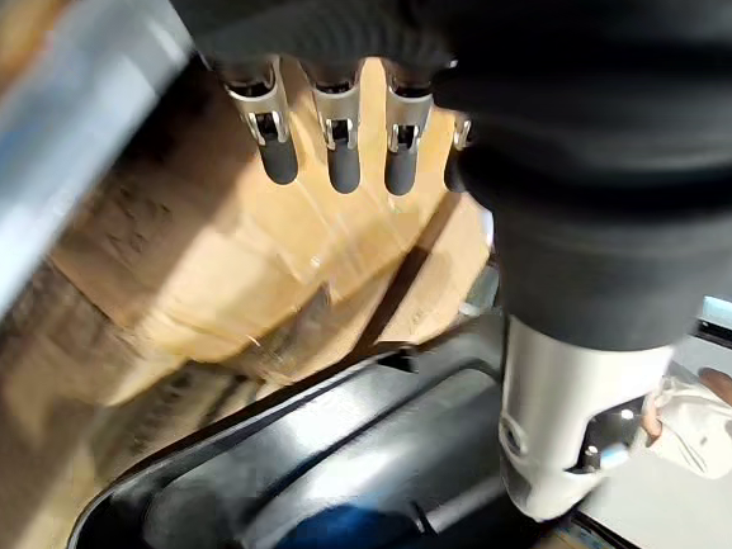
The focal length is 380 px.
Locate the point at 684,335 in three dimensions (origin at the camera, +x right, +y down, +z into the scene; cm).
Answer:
(5.3, 1.0, 6.1)

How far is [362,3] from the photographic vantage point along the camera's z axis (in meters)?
0.06

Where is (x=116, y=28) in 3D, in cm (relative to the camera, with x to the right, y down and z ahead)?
(-8.7, -8.6, 14.3)

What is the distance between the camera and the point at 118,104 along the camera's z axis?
14.7 centimetres

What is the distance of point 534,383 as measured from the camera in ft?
0.25

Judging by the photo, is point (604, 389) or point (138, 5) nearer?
point (604, 389)

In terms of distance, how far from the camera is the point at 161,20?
14.9 cm

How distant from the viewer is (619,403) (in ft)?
0.22

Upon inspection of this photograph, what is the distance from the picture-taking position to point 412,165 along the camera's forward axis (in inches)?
6.52

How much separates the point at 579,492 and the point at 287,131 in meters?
0.14

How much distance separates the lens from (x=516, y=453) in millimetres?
92

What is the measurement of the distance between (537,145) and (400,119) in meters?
0.10

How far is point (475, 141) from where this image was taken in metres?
0.07

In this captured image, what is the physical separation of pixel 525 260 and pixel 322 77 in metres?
0.10

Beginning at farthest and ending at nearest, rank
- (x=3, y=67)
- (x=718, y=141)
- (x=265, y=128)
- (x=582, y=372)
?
(x=3, y=67) → (x=265, y=128) → (x=582, y=372) → (x=718, y=141)

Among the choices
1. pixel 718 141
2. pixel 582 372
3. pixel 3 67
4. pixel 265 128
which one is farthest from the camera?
pixel 3 67

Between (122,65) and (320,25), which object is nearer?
(320,25)

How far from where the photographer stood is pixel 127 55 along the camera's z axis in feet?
0.47

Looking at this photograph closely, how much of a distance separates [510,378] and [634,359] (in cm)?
2.6

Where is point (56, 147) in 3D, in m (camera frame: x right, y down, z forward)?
(-0.104, -0.043, 0.138)

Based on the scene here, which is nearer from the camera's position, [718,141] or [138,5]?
[718,141]

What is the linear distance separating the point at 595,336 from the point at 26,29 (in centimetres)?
25.8
